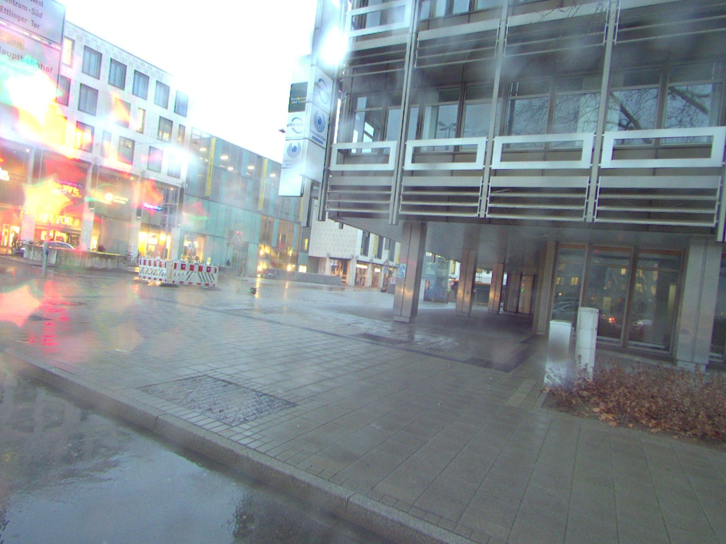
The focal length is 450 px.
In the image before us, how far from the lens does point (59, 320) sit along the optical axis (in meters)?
8.23

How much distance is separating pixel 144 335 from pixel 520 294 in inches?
1231

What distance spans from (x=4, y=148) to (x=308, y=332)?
45683 mm

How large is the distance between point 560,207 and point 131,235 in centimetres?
4799

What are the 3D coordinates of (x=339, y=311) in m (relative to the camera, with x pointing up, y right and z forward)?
(-1.35, -0.85, 15.79)

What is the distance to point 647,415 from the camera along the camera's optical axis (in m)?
5.83

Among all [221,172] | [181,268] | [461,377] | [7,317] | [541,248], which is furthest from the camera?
[221,172]

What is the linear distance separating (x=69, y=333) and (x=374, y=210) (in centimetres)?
849

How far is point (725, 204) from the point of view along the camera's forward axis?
951 cm

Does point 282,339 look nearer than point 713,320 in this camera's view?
Yes

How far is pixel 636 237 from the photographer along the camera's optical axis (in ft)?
45.5

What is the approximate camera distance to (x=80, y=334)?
278 inches

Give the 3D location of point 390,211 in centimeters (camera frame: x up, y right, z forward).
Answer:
(168, 80, 1293)

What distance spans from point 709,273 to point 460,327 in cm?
655

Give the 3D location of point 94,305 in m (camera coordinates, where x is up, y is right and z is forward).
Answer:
(-0.77, -6.36, 10.42)

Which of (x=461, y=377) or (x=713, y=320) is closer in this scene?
(x=461, y=377)

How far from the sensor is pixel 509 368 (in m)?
8.55

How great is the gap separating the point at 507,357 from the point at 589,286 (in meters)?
6.28

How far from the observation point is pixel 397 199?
42.1 ft

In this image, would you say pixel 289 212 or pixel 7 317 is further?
pixel 289 212

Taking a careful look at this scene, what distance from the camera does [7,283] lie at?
12901 millimetres

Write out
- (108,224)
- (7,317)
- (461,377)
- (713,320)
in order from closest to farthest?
(461,377) → (7,317) → (713,320) → (108,224)

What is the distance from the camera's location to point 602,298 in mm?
14263
